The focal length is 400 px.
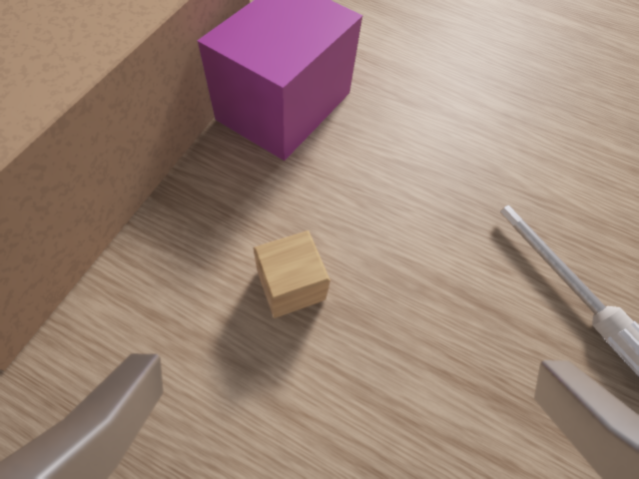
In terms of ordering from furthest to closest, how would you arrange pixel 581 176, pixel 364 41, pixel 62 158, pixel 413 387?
1. pixel 364 41
2. pixel 581 176
3. pixel 413 387
4. pixel 62 158

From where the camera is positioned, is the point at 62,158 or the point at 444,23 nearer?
the point at 62,158

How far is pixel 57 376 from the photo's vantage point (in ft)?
0.519

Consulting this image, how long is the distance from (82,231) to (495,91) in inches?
9.82

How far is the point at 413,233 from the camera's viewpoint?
7.91 inches

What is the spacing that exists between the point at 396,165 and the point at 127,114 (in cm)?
13.6

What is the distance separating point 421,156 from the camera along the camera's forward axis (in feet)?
0.740

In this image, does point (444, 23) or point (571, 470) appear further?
point (444, 23)

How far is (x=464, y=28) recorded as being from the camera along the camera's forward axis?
28.6cm

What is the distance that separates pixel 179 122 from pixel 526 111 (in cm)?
20.8

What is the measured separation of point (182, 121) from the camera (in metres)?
0.201

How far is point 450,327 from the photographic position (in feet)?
0.586

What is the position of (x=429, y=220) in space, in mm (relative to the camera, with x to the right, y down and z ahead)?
(57, -10, 205)

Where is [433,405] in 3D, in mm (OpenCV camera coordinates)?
(47, 68, 162)

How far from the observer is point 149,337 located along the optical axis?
0.168m

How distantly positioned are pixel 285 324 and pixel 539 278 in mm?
126

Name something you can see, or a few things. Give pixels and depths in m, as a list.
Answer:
- block [292, 273]: 0.159 m
- screwdriver [603, 316]: 0.174 m

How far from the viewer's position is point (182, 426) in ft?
0.501
